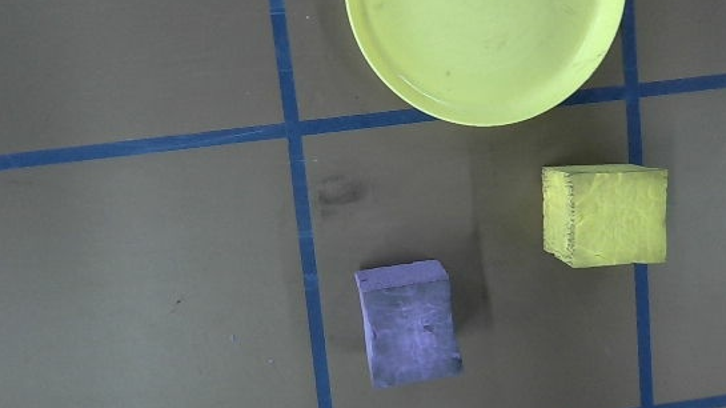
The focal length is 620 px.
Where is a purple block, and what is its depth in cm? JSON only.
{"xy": [405, 299], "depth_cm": 37.9}
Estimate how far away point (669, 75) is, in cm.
43.2
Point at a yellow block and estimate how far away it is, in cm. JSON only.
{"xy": [604, 210], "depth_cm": 37.9}
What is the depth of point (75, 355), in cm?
42.8
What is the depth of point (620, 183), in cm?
37.7
